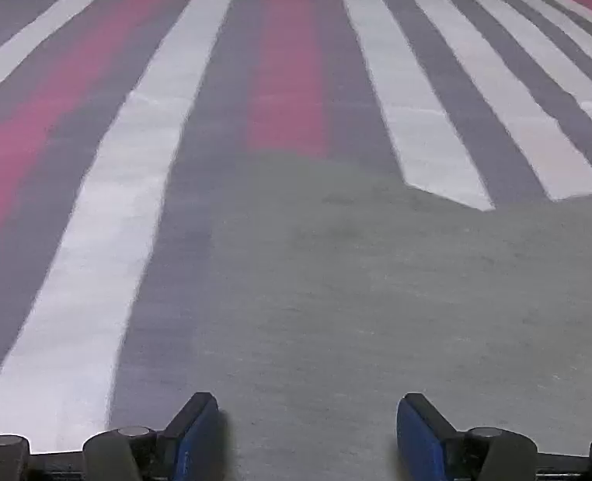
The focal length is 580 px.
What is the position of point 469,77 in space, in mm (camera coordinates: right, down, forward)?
(170, -162, 537)

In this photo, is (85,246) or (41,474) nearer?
(41,474)

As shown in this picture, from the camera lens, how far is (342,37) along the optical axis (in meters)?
0.609

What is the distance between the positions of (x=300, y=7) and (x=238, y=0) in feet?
0.288

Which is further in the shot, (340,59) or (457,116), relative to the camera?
(340,59)

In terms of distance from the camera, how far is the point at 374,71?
52.6 centimetres

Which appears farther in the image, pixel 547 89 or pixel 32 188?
pixel 547 89

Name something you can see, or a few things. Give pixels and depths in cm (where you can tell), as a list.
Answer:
- wide bed [14,164]: 37.1 cm
- folded blanket [503,339]

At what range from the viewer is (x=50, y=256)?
29.8cm

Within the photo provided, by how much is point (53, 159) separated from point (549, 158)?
36.5cm

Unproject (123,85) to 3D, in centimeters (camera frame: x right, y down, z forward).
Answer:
(-15.2, -13.7, 47.9)

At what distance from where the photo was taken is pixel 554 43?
0.678 metres

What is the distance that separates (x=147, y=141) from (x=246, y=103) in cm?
9.6

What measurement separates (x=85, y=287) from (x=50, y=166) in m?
0.131

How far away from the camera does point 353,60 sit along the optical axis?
1.799 ft

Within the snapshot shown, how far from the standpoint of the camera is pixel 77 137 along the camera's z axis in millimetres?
401

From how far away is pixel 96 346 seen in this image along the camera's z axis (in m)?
0.250

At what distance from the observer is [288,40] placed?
586mm
